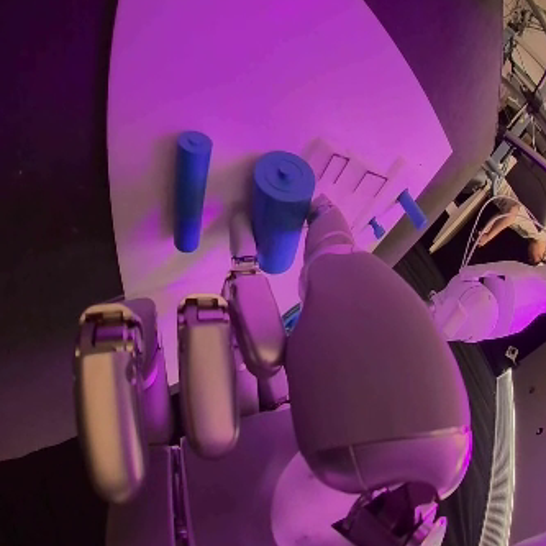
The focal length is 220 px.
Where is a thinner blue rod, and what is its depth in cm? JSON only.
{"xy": [194, 189], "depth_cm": 8.3}
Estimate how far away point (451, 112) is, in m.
0.191
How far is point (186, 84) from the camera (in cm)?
6.5
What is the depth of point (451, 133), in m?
0.231
